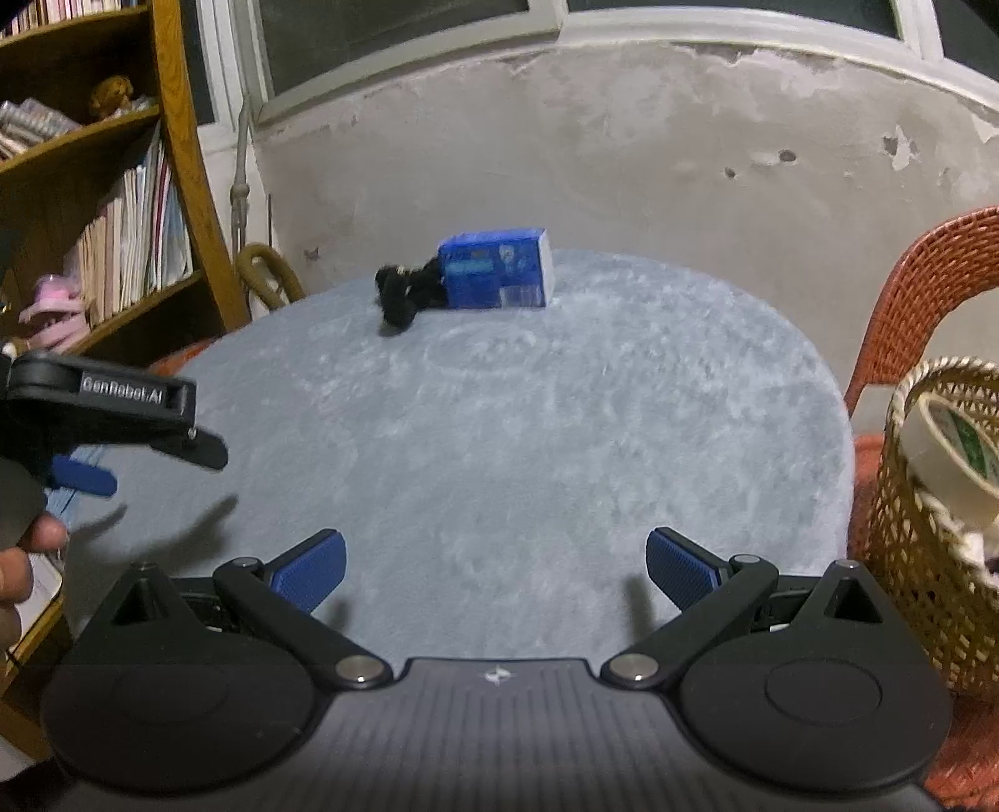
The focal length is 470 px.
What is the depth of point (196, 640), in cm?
5.4
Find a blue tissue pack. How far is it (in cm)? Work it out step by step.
Position in the image: (491, 269)
Endpoints: (493, 231), (498, 307)
Apparent span = √((498 − 493)² + (307 − 231)²) = 76 px
Physical span ≈ 6.7 cm
Distance from the camera = focal length × physical span ÷ apparent span = 470 × 6.7 ÷ 76 = 41.4 cm
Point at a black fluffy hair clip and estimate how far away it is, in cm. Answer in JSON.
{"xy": [407, 292], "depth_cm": 40.7}
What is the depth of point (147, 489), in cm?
25.3
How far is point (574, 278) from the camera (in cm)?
45.2
